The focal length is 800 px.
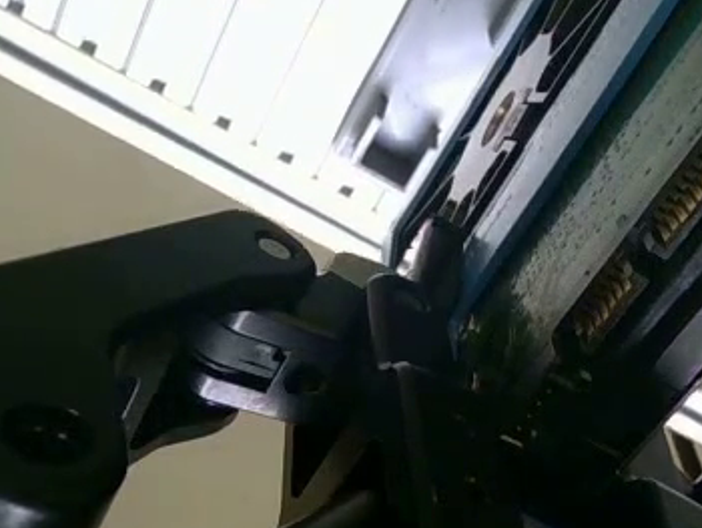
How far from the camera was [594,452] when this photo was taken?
4.08 inches

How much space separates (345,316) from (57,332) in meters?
0.045

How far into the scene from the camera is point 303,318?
11.3cm

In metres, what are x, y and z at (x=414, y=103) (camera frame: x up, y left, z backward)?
(0.090, -0.037, -0.454)

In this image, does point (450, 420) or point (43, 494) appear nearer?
point (43, 494)

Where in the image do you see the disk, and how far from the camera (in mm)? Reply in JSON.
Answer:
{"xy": [664, 151], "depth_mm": 96}

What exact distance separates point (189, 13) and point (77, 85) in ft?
0.277

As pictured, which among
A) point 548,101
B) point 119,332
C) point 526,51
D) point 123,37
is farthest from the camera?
point 123,37

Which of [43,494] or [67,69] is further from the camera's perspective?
[67,69]

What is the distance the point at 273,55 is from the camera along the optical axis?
0.467 meters

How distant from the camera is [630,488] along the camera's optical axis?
0.333 feet

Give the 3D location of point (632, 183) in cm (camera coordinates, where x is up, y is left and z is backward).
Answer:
(1.1, -3.7, -10.1)

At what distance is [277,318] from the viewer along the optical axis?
0.358ft

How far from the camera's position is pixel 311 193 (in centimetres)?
50.2

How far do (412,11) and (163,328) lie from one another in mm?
372

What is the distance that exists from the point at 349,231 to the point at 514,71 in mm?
347

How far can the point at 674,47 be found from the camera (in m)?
0.104

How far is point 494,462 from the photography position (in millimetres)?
91
